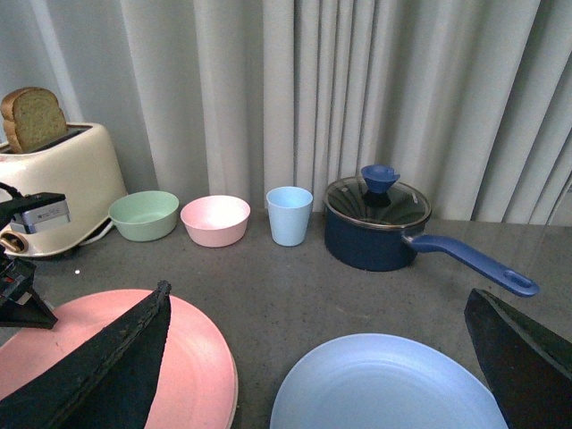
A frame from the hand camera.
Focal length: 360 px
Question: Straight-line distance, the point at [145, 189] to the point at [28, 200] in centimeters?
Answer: approx. 40.1 centimeters

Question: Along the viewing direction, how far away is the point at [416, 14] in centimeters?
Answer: approx. 53.2 centimeters

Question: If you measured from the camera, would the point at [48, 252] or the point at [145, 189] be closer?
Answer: the point at [48, 252]

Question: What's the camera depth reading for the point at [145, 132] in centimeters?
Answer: approx. 68.0 centimeters

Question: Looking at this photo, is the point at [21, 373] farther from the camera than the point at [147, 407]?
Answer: yes

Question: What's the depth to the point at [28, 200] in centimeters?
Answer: approx. 35.9 centimeters

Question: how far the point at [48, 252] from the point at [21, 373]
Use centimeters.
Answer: approx. 23.2 centimeters

